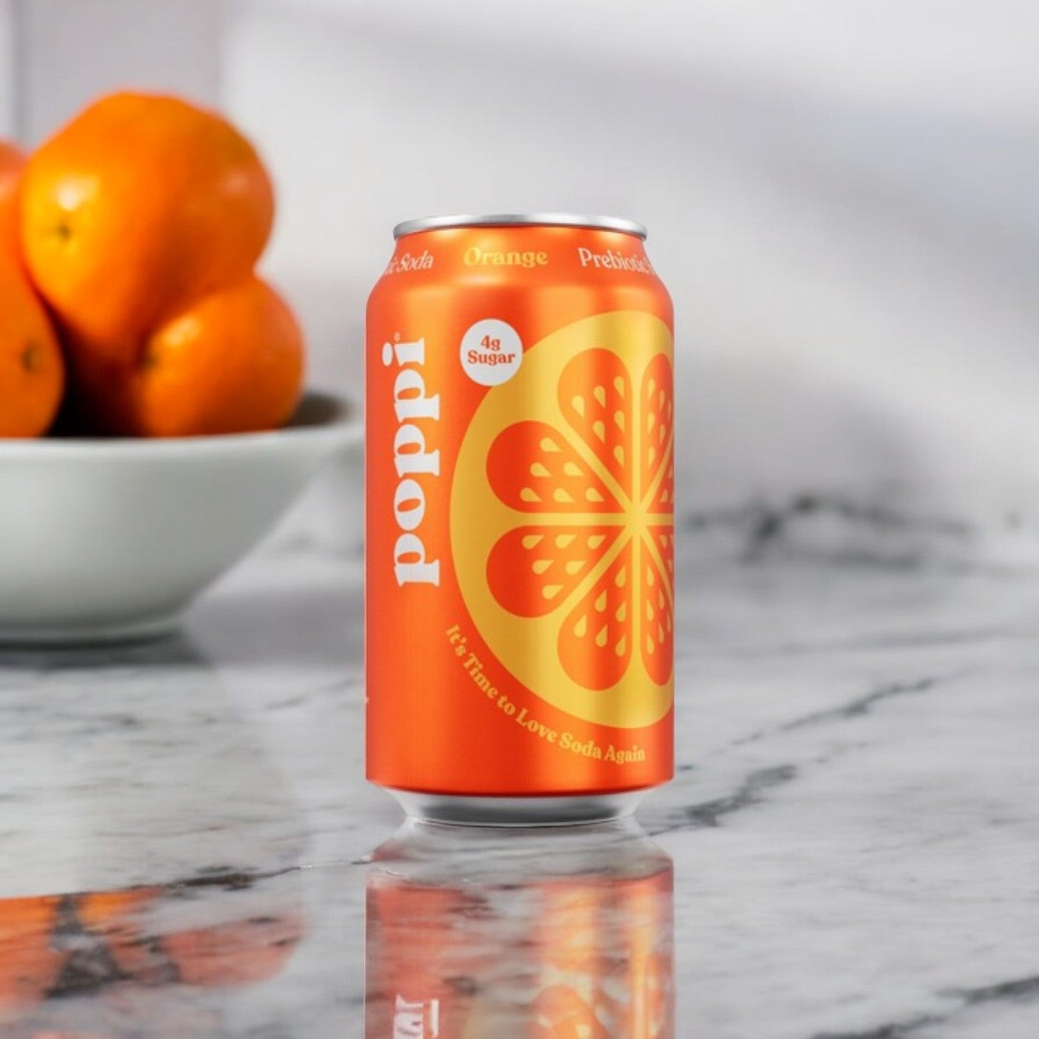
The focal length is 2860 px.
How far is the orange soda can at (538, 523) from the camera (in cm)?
57.6
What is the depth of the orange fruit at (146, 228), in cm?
78.8
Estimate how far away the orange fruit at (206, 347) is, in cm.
80.6
